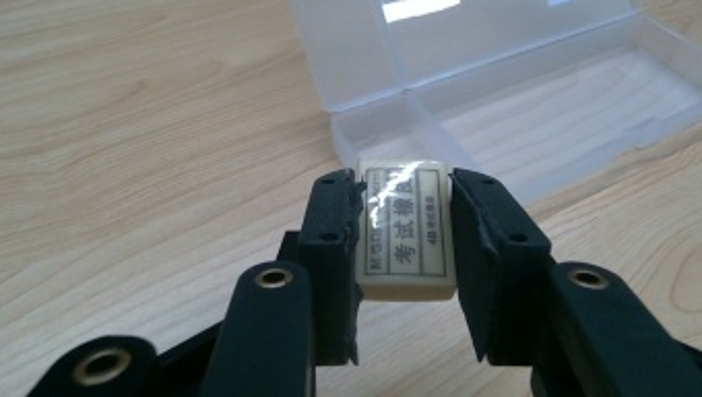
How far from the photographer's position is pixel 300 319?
0.207 feet

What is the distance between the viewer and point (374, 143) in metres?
0.217

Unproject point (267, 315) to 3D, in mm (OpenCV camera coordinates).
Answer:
(-12, 16, 64)

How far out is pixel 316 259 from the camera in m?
0.077

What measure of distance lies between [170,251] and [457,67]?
16.0 centimetres

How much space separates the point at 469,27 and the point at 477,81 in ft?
0.091

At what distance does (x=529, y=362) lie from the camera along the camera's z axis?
0.260 feet

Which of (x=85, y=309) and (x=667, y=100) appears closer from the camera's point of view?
(x=85, y=309)

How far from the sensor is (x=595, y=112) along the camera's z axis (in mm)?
235

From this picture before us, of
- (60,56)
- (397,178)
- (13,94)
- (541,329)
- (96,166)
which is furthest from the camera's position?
(60,56)

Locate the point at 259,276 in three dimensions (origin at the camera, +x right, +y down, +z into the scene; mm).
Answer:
(-15, 12, 72)

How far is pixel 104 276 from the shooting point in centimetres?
17.4

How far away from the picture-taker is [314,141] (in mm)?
219

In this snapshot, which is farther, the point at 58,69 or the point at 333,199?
the point at 58,69

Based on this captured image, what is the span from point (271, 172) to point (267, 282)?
13.9cm

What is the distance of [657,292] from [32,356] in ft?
0.757

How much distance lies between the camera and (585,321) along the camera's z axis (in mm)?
61

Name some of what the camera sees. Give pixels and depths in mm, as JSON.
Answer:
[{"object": "open case", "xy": [544, 89], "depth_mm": 245}, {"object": "eraser", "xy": [407, 230], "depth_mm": 97}]
